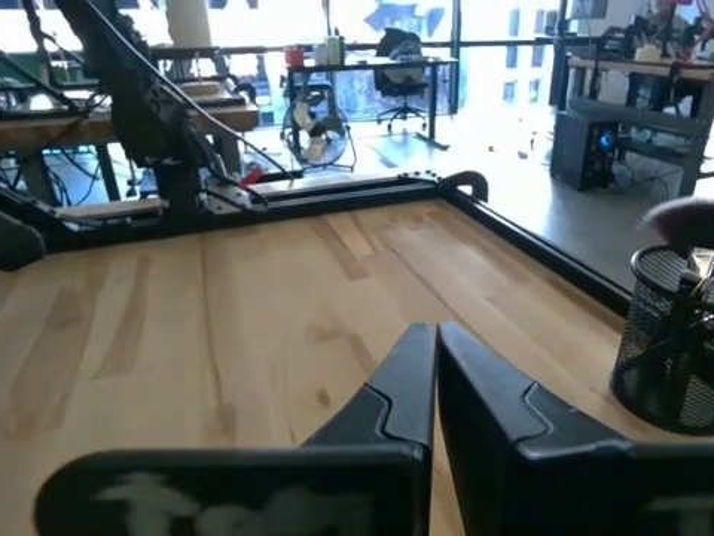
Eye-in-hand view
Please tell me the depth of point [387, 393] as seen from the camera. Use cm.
7.0 cm

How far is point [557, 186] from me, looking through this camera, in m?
3.396 m

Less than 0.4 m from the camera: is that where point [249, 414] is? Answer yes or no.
Yes

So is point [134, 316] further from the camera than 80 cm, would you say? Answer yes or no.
No

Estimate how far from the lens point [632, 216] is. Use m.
2.828 m

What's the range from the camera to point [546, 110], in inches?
182.4 in

